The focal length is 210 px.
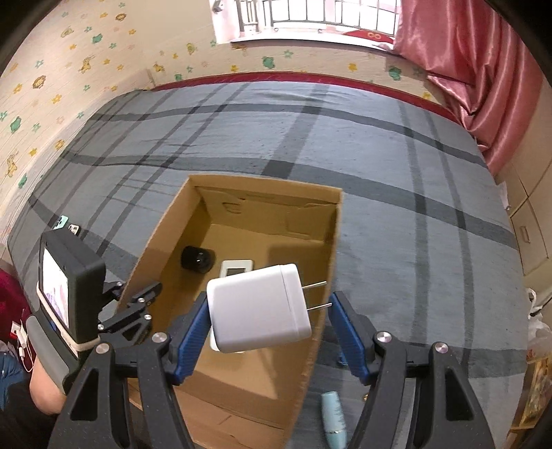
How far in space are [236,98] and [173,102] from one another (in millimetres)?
328

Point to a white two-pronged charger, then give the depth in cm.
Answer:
[257,307], 10.1 cm

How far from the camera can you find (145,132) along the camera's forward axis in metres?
0.623

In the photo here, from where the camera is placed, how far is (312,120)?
0.525 m

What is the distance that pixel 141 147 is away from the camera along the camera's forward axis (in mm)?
565

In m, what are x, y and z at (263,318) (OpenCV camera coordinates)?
(-0.005, 0.038, 0.099)

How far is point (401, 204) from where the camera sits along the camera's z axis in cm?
35.7

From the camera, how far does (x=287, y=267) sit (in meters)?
0.110

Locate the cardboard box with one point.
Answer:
[320,315]

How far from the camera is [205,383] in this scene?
0.233 metres

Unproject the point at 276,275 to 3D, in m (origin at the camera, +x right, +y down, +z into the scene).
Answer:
(0.002, 0.018, 0.107)

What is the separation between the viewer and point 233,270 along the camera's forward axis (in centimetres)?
30.4

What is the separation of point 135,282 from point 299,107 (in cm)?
63.7

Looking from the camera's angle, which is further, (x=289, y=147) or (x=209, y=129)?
(x=209, y=129)

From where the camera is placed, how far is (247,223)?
1.127ft

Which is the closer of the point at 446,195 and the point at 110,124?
the point at 446,195

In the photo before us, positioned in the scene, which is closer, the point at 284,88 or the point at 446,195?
the point at 446,195

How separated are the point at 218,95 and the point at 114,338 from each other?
852mm

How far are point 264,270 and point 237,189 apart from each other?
0.196m
